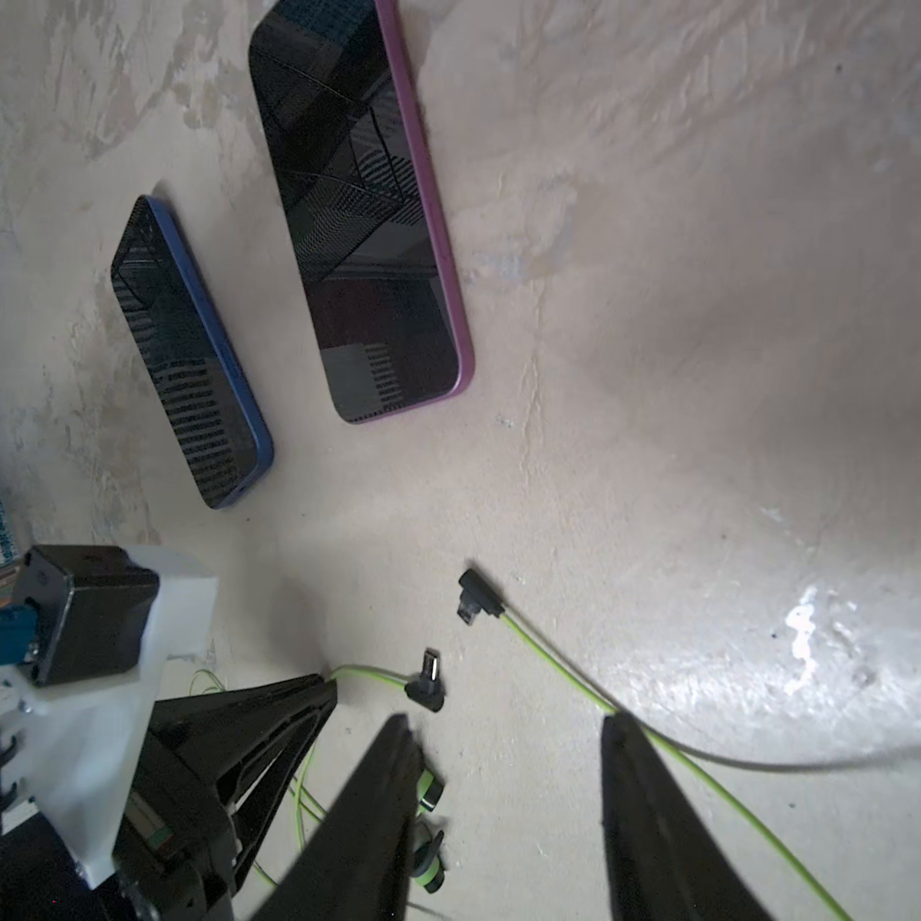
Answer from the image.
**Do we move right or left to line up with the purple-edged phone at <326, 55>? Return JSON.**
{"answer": "left"}

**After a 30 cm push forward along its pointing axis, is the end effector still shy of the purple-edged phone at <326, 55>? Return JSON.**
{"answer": false}

